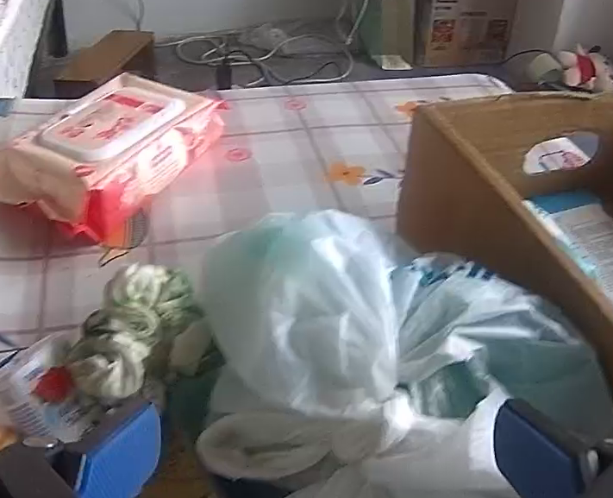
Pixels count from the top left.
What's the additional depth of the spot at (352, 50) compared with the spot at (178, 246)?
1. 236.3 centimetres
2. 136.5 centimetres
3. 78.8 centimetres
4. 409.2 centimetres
2

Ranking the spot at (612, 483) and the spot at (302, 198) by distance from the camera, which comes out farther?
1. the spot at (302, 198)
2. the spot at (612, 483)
1

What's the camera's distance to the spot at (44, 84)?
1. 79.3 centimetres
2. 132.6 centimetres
2

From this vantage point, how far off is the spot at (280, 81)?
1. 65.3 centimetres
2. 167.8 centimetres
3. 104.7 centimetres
2

